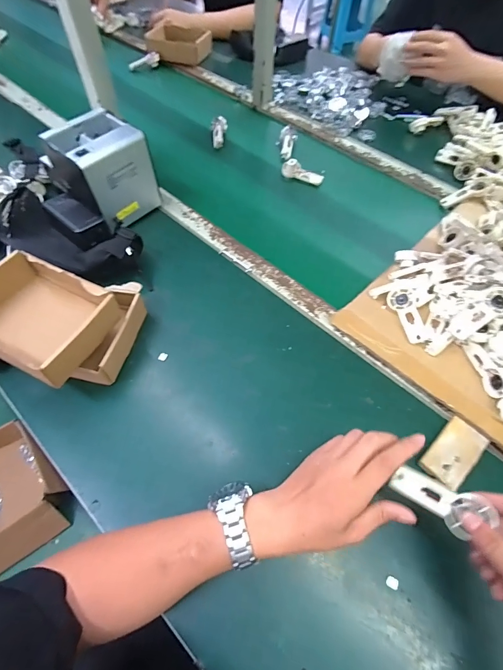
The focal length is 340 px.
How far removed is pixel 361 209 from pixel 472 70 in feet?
1.492

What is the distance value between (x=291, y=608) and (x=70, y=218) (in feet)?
2.102

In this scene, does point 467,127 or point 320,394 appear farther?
point 467,127

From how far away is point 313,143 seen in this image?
828mm

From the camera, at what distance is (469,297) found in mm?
498

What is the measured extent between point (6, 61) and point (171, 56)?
22.44 inches

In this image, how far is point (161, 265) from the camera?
0.617 m

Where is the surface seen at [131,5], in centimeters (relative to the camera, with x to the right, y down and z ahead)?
(-50.8, -140.3, 146.1)

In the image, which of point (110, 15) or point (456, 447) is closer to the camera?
point (456, 447)

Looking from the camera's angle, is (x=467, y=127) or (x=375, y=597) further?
(x=467, y=127)

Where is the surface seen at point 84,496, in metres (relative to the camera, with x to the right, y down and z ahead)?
(-0.207, 0.202, 0.428)

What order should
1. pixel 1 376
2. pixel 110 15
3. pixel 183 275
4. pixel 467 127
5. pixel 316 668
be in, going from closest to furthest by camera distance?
pixel 316 668
pixel 1 376
pixel 183 275
pixel 467 127
pixel 110 15

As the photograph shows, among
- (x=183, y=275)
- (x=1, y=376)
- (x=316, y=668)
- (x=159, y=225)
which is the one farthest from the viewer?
(x=159, y=225)

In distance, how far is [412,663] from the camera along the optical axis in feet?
1.126

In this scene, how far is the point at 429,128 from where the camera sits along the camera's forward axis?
0.860m

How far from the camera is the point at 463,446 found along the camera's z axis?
438 mm

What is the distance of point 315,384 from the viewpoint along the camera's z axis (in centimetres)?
50.6

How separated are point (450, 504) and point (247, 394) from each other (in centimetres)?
27.8

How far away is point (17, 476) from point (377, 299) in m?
1.161

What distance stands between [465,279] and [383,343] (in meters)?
0.161

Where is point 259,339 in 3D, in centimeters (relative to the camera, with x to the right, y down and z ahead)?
(1.3, 0.7, 53.8)

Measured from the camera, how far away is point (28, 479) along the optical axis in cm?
101.1

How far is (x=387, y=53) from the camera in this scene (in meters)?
0.874
